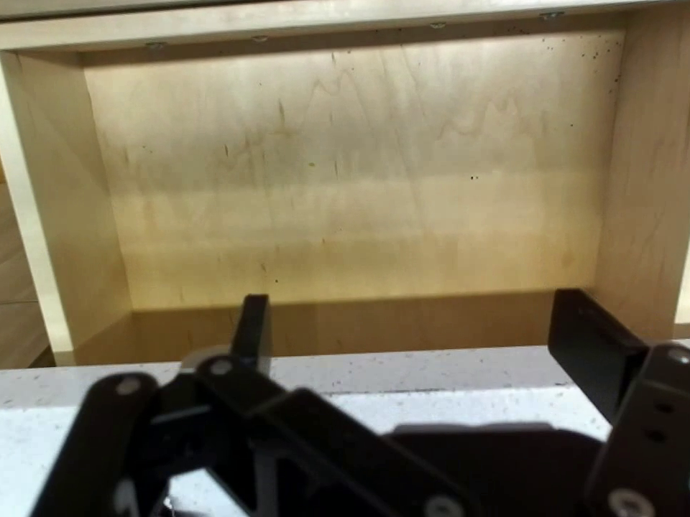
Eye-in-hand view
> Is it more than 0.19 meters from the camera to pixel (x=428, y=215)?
yes
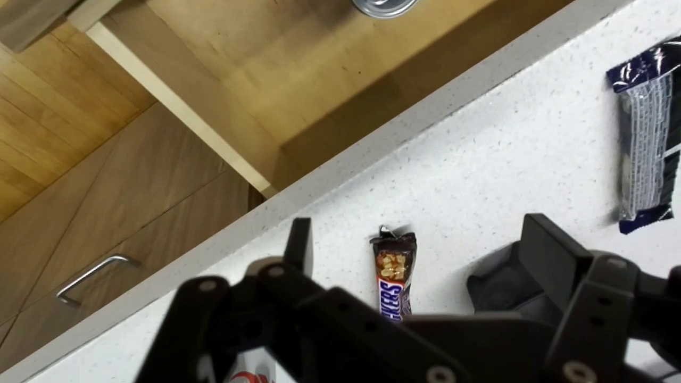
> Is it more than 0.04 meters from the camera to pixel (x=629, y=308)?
yes
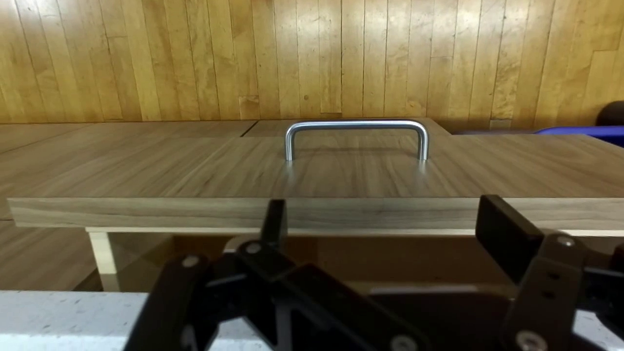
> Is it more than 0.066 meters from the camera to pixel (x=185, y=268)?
yes
